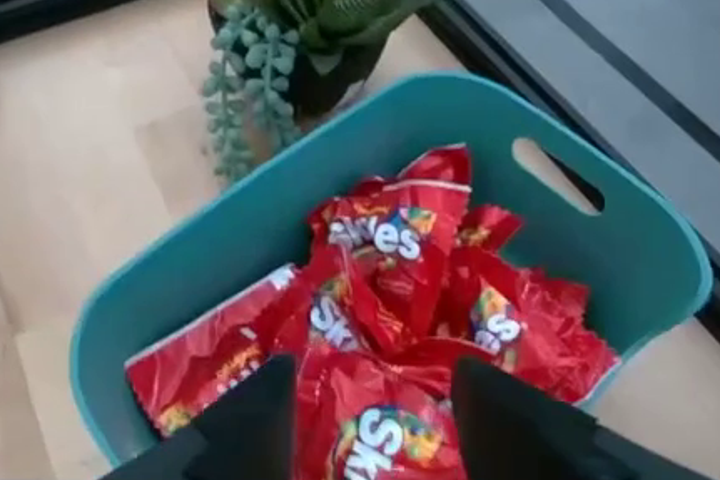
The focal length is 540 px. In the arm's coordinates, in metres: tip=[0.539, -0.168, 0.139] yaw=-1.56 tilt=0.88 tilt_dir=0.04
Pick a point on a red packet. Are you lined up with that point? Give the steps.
Red packet: pixel (174, 388)
Where the gripper would land, going straight down: (369, 445)
Error right in the picture ≈ -0.071 m
Error up in the picture ≈ 0.026 m
Picture right, in the arm's axes = (cos(yaw), sin(yaw)) = (cos(-1.56), sin(-1.56)) = (0.011, -1.000)
Picture up, in the arm's axes = (-sin(yaw), cos(yaw)) = (1.000, 0.011)
Move = error right · picture right + error up · picture up = -0.071 · (0.011, -1.000) + 0.026 · (1.000, 0.011) = (0.025, 0.071) m
Target = tip + move = (0.539, -0.168) + (0.025, 0.071) = (0.564, -0.097) m
Length of the move = √(0.025² + 0.071²) = 0.075 m
Lined up (within 0.02 m)? 0.075 ≥ 0.02, so no
